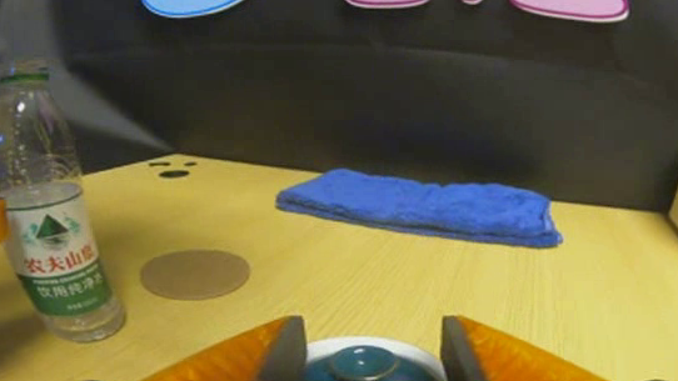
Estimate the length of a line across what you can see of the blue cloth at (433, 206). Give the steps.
Real size ≈ 36.0 cm
Opposite edges: (281, 191), (551, 219)
Size in pixels = √((551 − 281)² + (219 − 191)²) = 271 px
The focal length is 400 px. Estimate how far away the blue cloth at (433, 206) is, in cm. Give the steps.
Depth = focal length × real size ÷ size in pixels = 400 × 36.0 ÷ 271 = 53.1 cm
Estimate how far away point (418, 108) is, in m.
0.596
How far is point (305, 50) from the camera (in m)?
0.600
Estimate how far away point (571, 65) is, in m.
0.500
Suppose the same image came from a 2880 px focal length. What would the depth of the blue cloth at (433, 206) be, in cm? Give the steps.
Depth = focal length × real size ÷ size in pixels = 2880 × 36.0 ÷ 271 = 382.6 cm
